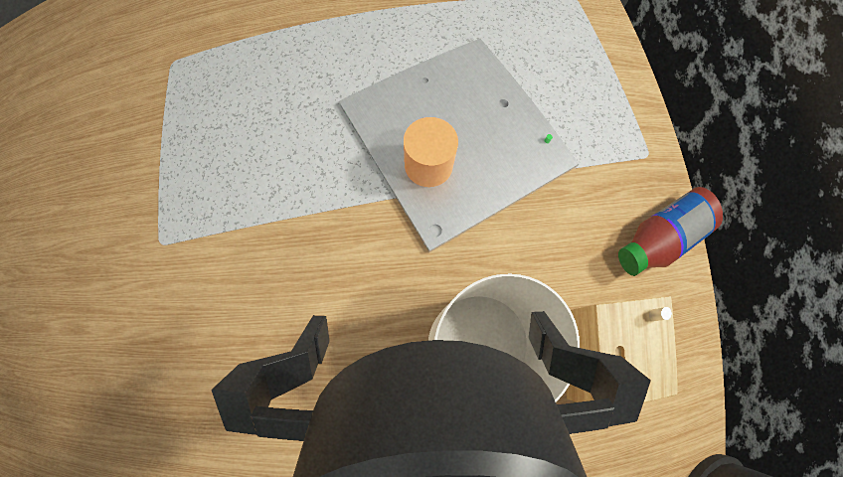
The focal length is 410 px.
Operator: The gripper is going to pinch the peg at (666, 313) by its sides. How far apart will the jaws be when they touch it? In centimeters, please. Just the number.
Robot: 1.0
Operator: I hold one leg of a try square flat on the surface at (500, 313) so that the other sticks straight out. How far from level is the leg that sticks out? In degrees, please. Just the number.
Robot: 90
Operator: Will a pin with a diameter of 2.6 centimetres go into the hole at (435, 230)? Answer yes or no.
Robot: No.
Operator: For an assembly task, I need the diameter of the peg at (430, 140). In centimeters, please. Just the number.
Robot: 4.7
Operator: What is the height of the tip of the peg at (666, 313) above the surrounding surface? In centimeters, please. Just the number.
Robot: 1.9
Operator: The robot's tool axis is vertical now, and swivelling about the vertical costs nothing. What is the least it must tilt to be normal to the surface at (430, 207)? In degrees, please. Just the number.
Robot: 0
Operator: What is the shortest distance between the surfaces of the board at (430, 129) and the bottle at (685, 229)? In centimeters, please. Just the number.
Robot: 8.8
